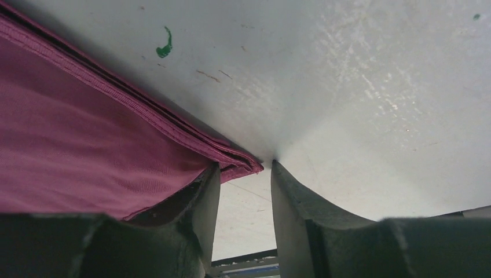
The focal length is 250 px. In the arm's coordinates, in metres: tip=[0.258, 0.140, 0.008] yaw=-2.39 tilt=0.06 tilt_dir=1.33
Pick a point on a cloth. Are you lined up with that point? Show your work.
Cloth: at (101, 153)
Going straight down, the gripper lands at: (244, 167)
Error right in the picture: about -0.076 m
Error up in the picture: about 0.020 m
Picture right, in the arm's axes = (cos(yaw), sin(yaw)) = (cos(-2.39), sin(-2.39)) = (-0.731, -0.683)
Picture up, in the arm's axes = (-sin(yaw), cos(yaw)) = (0.683, -0.731)
Move = error right * picture right + error up * picture up = -0.076 * (-0.731, -0.683) + 0.020 * (0.683, -0.731) = (0.069, 0.037) m
Target = tip + move = (0.258, 0.140) + (0.069, 0.037) = (0.327, 0.177) m
Length of the move = sqrt(0.069^2 + 0.037^2) = 0.078 m
Lined up (within 0.02 m)? 0.078 >= 0.02, so no
